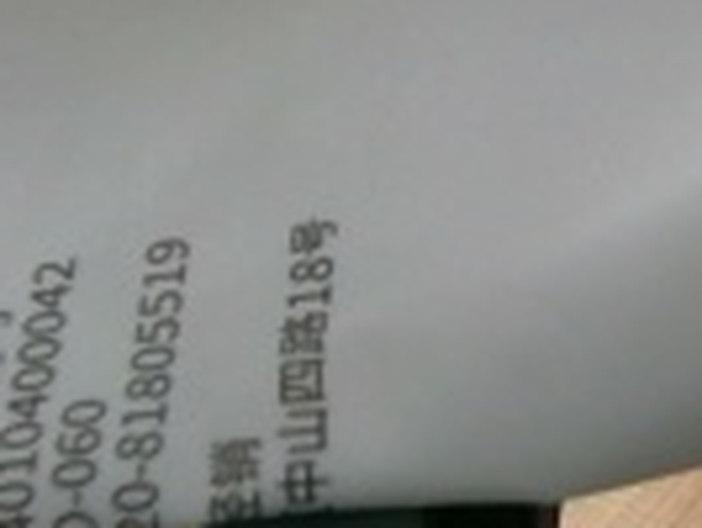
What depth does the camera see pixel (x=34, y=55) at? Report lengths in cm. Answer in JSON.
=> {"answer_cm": 7.5}
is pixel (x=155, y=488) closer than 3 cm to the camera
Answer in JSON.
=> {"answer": false}
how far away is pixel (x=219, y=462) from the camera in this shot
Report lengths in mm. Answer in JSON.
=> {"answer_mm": 67}
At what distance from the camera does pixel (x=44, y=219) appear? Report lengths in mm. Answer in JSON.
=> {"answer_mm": 74}
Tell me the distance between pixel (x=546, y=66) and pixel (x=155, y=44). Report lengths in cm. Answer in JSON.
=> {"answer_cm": 2.4}
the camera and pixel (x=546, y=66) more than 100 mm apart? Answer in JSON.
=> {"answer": false}
